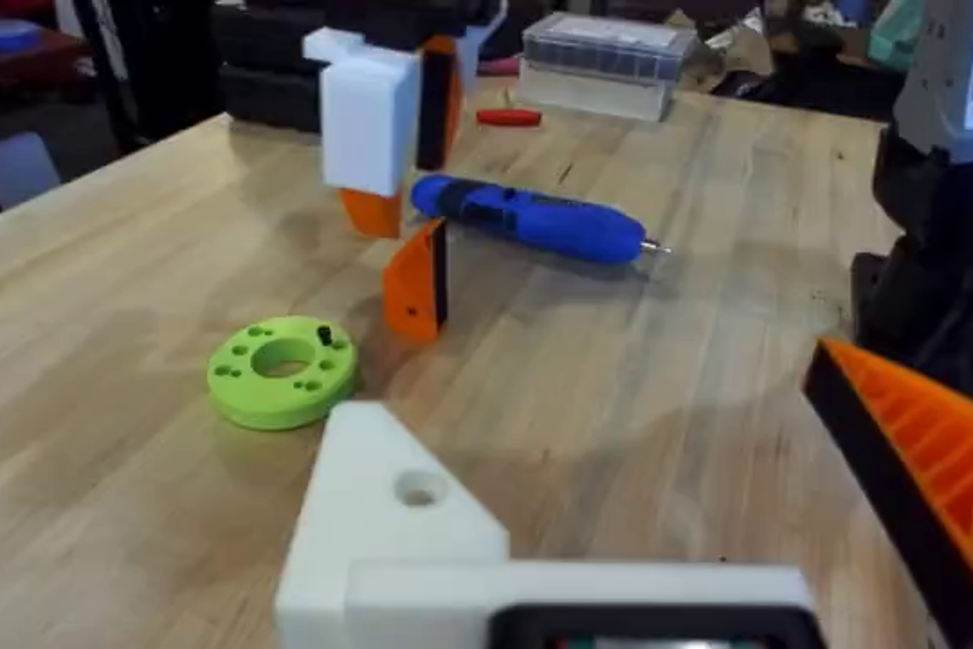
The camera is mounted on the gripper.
A grasp on the blue screwdriver requires a jaw opening of about four centimetres.
A grasp on the lime-green disc requires a jaw opening of about nine centimetres.
The physical length of the blue screwdriver comes to roughly twenty-three centimetres.
